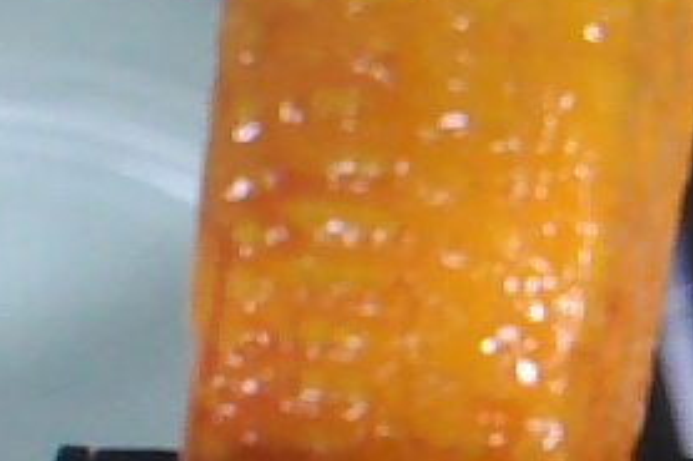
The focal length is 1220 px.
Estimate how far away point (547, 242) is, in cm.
8.7
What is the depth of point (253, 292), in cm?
8.8
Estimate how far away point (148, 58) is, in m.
0.172
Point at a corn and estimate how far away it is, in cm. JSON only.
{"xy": [464, 58], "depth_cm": 8.6}
